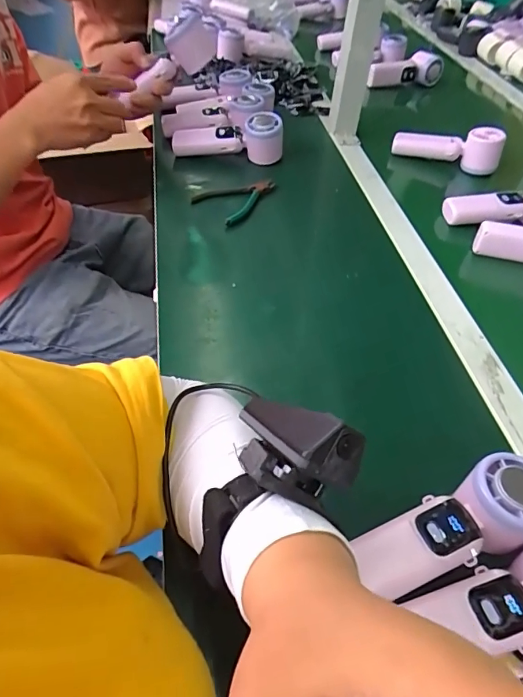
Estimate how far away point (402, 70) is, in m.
0.947
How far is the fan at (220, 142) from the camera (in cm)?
70.5
